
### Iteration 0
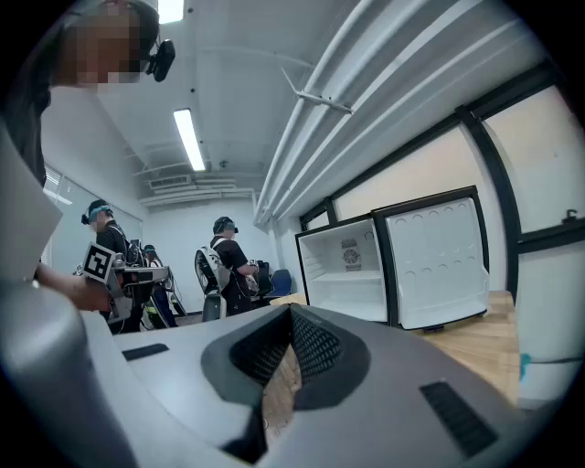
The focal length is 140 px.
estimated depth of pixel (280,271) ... 2.77 meters.
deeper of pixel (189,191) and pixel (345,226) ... Pixel (189,191).
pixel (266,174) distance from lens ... 3.14 meters.
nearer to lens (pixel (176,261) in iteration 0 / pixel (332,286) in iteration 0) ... Pixel (332,286) in iteration 0.

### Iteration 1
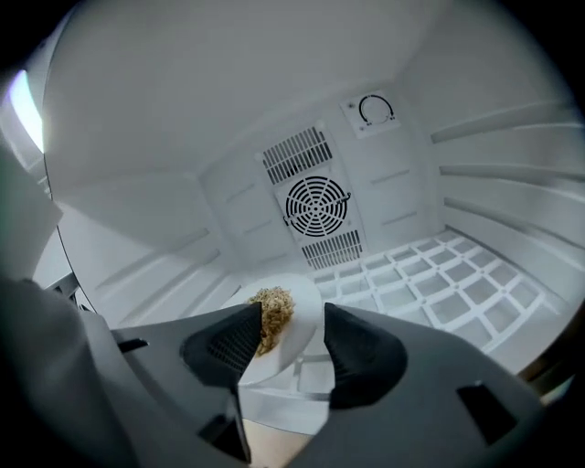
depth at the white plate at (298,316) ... 0.13 meters.
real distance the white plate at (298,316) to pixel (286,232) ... 0.12 meters.
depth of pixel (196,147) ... 0.14 meters.
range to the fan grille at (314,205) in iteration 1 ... 0.17 meters.
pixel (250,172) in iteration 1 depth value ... 0.18 meters.
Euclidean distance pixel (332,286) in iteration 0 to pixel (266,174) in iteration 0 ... 3.07 meters.
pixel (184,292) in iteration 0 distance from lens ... 2.57 meters.
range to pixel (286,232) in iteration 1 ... 0.21 meters.
